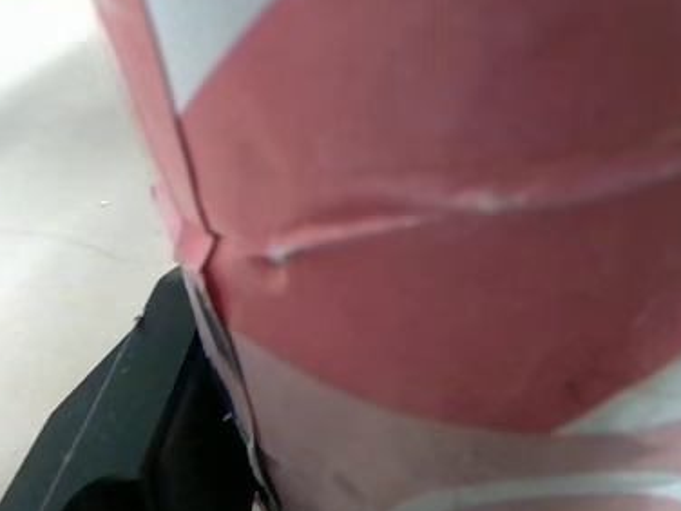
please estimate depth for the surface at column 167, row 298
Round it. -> 8 centimetres.
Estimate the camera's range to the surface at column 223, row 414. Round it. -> 8 centimetres.
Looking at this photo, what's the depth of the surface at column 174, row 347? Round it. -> 7 centimetres.
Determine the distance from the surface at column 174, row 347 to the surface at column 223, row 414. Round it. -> 1 centimetre.
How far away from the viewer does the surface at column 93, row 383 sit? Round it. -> 7 centimetres.
